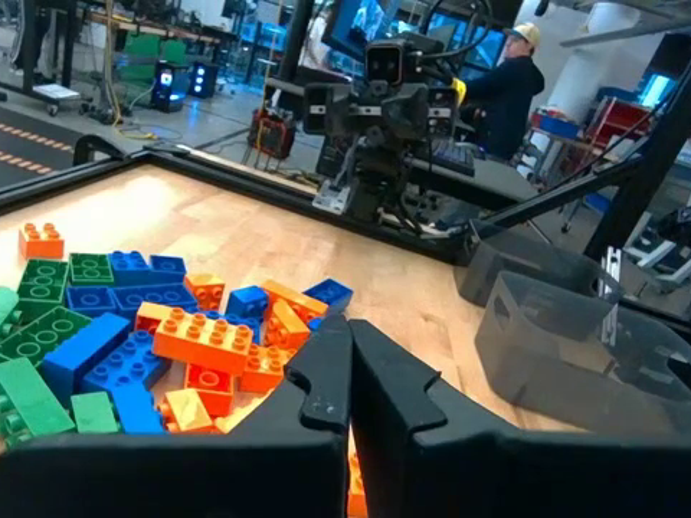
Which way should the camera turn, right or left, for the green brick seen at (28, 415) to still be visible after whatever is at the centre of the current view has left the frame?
left

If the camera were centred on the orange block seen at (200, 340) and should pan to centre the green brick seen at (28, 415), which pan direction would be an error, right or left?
right

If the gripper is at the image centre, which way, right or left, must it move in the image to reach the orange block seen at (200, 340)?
left

